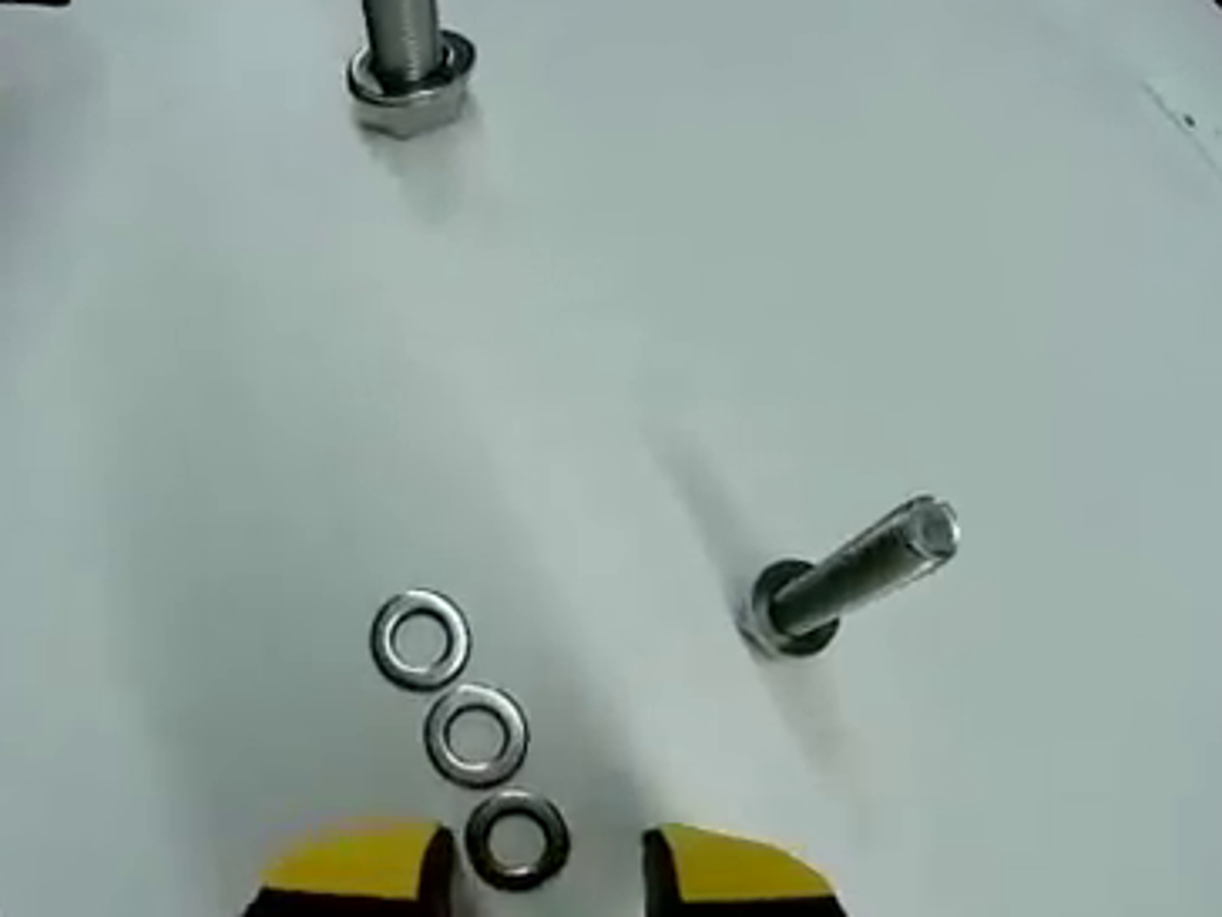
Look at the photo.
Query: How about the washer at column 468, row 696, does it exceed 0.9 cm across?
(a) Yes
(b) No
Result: (a) Yes
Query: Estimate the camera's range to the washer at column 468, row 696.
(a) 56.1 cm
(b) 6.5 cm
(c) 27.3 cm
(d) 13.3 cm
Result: (d) 13.3 cm
